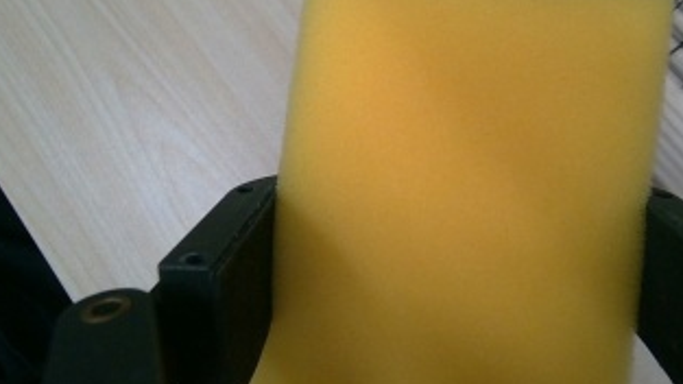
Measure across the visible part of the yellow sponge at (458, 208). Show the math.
Real span ≈ 6.7 cm
Edges: (278, 187), (642, 230)
Span in pixels = √((642 − 278)² + (230 − 187)²) = 367 px
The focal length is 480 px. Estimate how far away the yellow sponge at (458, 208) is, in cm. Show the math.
Depth = focal length × real span ÷ span in pixels = 480 × 6.7 ÷ 367 = 8.8 cm
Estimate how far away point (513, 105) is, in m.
0.08
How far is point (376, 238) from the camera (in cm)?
8.4
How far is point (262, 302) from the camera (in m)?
0.08
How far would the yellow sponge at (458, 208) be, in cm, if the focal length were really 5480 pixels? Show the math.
Depth = focal length × real span ÷ span in pixels = 5480 × 6.7 ÷ 367 = 100.0 cm
